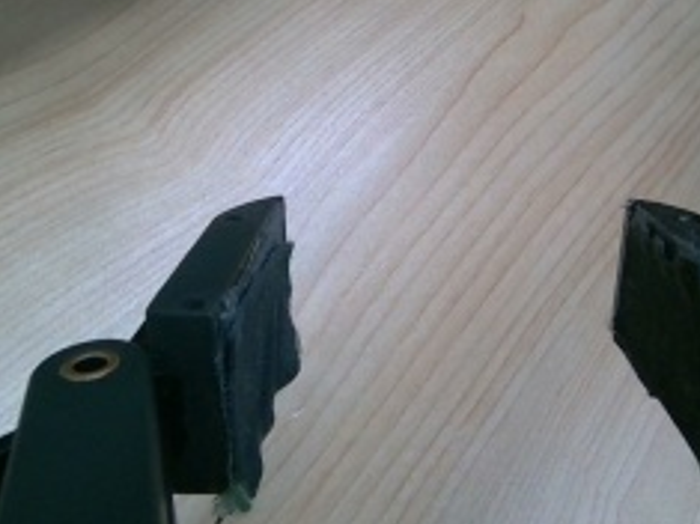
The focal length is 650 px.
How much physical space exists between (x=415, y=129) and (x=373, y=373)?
0.264ft

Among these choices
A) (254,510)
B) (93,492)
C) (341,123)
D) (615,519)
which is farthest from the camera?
(341,123)

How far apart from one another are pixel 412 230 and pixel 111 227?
8.2 centimetres

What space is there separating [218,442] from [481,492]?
0.370 feet

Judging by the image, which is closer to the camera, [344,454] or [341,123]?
[344,454]

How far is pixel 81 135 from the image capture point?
17.5cm

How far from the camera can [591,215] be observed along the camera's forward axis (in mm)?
211

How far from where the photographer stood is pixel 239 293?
0.253ft

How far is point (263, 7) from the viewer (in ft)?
0.677

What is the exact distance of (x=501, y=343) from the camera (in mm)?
185

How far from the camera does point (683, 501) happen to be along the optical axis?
7.18 inches

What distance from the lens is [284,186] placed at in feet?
0.609

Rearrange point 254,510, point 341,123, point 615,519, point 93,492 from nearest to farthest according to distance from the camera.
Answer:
1. point 93,492
2. point 254,510
3. point 615,519
4. point 341,123

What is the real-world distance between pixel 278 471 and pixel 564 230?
116mm

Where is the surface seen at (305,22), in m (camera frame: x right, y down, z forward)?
(-0.014, -0.078, 0.209)

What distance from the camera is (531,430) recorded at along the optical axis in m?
0.178

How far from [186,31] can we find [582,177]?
0.448ft

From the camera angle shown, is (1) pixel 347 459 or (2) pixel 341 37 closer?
(1) pixel 347 459

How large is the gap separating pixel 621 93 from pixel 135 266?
18.3 cm

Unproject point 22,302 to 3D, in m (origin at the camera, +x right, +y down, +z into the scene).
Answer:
(-0.076, 0.009, 0.157)

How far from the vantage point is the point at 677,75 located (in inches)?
9.82

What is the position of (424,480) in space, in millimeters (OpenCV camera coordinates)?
(19, 56, 166)

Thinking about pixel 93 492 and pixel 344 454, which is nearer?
pixel 93 492
